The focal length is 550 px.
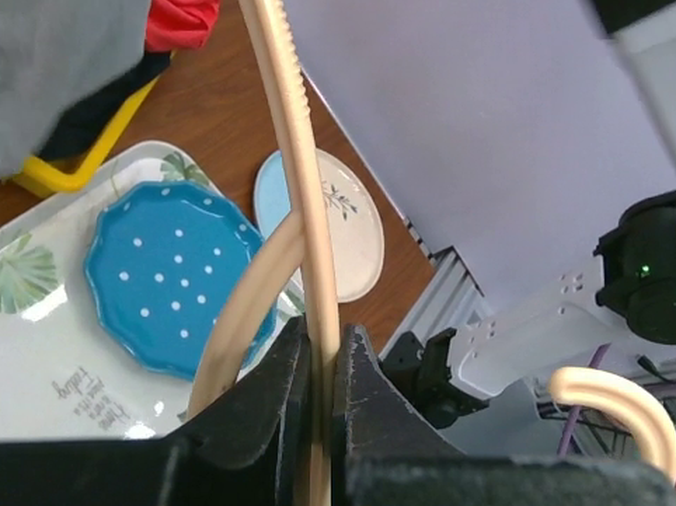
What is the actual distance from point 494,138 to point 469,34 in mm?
143

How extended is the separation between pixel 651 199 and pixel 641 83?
0.16 meters

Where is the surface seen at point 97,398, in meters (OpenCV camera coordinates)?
(-0.195, 0.118, 0.451)

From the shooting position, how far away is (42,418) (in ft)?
1.38

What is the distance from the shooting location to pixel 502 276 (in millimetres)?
857

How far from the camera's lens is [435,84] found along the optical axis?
0.75 m

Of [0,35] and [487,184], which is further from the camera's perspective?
[487,184]

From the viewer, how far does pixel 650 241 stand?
370 mm

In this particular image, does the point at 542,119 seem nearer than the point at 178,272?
No

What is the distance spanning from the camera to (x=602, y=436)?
31.08 inches

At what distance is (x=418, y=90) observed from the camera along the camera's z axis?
772 millimetres

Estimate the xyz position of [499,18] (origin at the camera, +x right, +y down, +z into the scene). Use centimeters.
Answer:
(20.3, -29.3, 66.7)

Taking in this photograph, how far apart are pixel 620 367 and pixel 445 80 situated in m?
0.50

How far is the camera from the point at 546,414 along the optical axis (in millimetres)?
882

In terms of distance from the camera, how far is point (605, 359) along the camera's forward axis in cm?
81.4

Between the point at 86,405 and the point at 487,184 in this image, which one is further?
the point at 487,184

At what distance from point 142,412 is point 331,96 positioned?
1.835ft
